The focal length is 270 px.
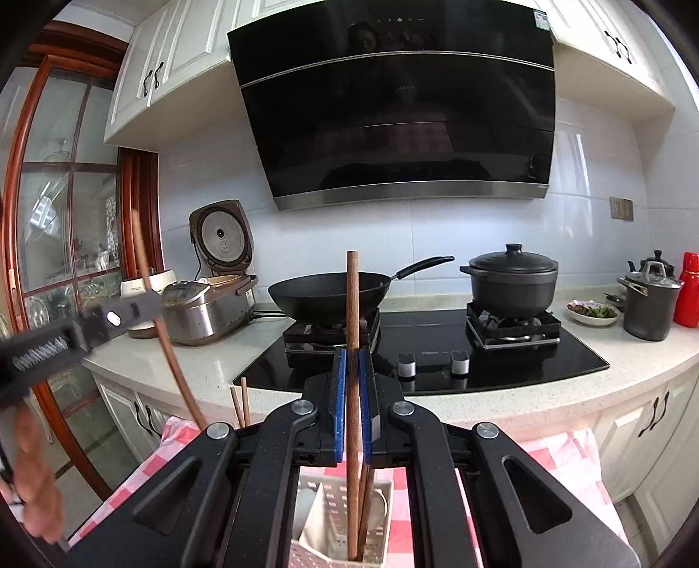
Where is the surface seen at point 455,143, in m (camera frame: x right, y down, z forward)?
(0.290, -0.404, 0.635)

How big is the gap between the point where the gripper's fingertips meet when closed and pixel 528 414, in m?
0.371

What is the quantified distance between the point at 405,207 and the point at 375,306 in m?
0.411

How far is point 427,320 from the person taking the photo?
2.530 ft

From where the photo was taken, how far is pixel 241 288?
81.4cm

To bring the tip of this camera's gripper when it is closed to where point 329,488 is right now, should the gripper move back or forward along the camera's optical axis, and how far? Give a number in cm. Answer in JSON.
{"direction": "forward", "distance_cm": 9.0}

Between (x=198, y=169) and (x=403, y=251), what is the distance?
0.939 metres

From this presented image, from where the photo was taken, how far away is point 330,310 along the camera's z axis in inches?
22.62

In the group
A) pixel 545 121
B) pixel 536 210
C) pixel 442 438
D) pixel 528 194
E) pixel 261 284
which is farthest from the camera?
pixel 261 284

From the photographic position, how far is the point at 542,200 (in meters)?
0.758

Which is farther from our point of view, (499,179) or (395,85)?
(499,179)

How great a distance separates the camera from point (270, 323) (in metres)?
0.869

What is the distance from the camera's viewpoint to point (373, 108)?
1.967 feet

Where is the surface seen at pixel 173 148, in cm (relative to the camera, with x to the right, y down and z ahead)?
(-85.6, -67.8, 96.3)

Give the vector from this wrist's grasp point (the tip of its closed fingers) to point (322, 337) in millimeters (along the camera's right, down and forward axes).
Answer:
(-69, 77, 490)

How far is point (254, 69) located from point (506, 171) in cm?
78.8

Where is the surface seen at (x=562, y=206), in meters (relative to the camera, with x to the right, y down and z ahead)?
(0.785, -0.306, 0.744)

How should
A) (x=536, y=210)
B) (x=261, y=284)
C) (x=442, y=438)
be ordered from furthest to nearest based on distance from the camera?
(x=261, y=284) > (x=536, y=210) > (x=442, y=438)

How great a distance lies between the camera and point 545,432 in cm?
33.4

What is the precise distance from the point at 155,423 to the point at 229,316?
413 mm

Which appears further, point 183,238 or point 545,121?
point 183,238

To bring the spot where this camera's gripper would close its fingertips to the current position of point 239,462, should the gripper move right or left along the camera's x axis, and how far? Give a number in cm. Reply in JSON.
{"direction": "left", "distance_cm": 3.4}

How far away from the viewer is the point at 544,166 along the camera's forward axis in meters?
0.608

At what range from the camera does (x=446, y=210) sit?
83.9 centimetres

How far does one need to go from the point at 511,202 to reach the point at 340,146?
0.604 meters

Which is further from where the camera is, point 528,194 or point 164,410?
point 528,194

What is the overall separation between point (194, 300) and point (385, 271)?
619 mm
